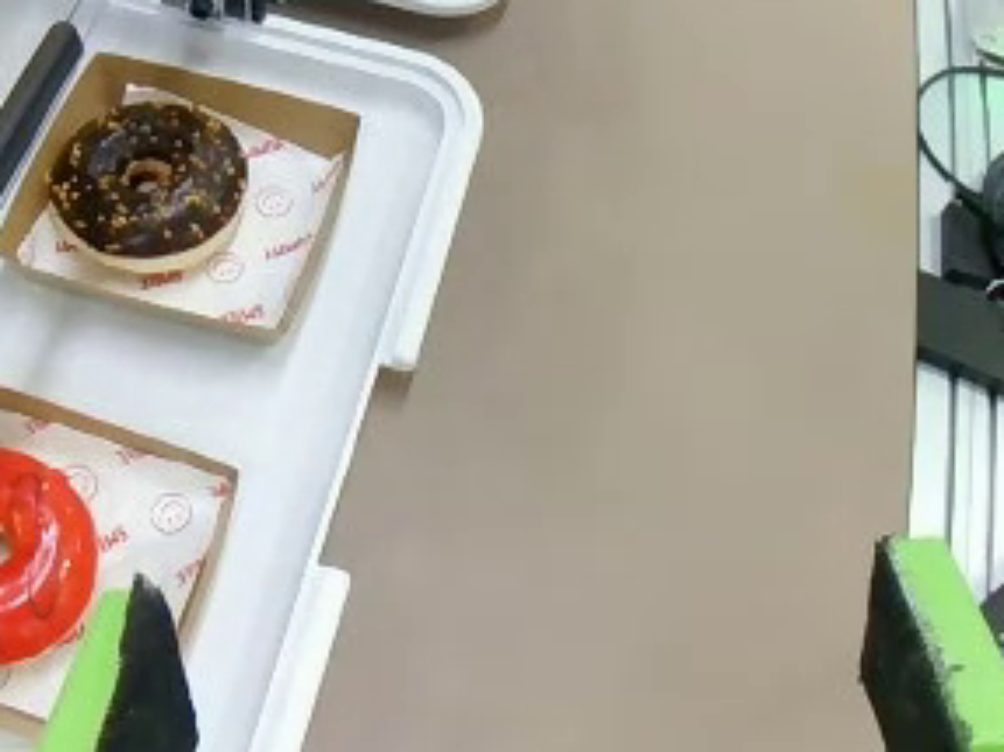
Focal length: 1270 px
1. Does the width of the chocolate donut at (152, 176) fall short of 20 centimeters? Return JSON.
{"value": true}
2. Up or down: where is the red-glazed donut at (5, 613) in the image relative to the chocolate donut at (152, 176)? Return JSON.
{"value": "down"}
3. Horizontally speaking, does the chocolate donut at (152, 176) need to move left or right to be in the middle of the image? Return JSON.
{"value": "right"}
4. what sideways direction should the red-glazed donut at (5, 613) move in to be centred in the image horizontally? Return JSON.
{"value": "right"}
